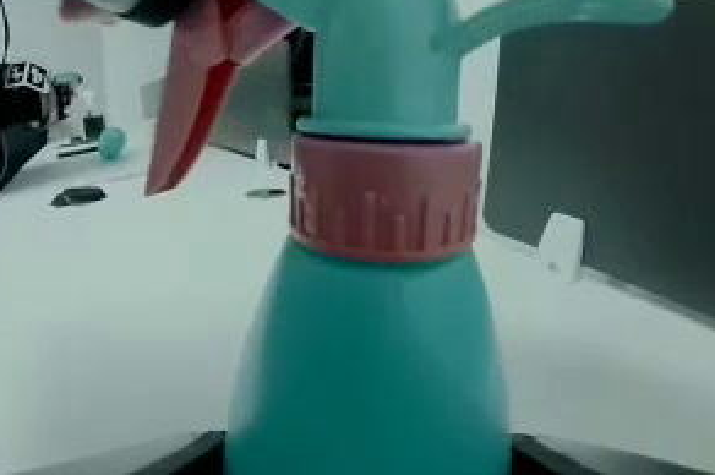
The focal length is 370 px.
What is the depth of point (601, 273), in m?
0.295
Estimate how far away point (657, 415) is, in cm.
16.7
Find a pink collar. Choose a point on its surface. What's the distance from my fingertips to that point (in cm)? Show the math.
Where the fingertips would meet: pixel (347, 418), depth: about 10.7 cm
Pink collar: pixel (383, 197), depth: about 6.7 cm
Forward = object depth - fingertip depth = 6.7 - 10.7 = -4.0 cm
Right of the fingertips: about 0.9 cm
Down from the fingertips: about -6.2 cm
Total distance = sqrt(forward^2 + right^2 + down^2) = sqrt((-4.0)^2 + 0.9^2 + (-6.2)^2) = 7.4 cm
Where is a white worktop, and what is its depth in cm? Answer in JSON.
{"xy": [69, 302], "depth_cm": 26.7}
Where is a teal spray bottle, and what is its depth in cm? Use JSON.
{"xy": [368, 422], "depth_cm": 6.8}
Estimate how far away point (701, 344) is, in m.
0.217
